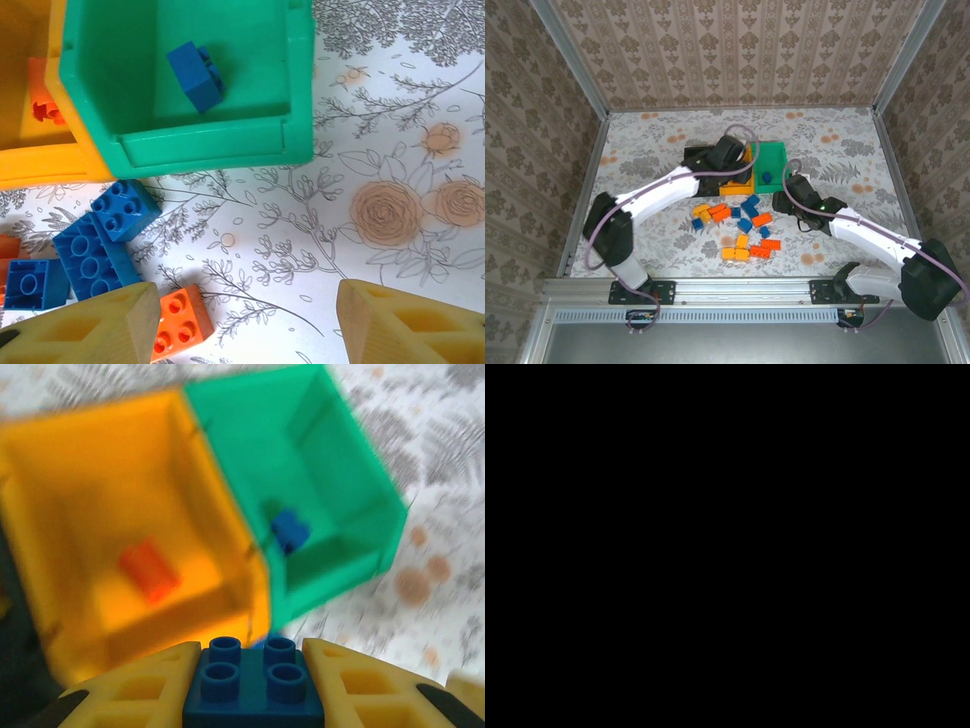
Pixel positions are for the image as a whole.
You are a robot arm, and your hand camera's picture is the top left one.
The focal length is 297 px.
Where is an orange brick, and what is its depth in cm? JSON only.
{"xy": [179, 322], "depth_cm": 16.7}
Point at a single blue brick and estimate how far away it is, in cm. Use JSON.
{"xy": [195, 76], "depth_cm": 17.9}
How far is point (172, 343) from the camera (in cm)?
16.6
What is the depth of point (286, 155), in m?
0.161
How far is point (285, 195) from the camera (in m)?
0.188
